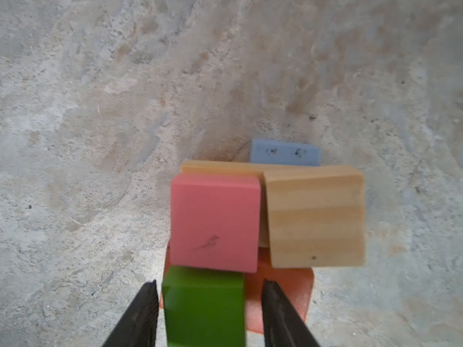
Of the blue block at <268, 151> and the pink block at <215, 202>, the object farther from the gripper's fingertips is the blue block.
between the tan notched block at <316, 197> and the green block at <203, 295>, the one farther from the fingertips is the tan notched block.
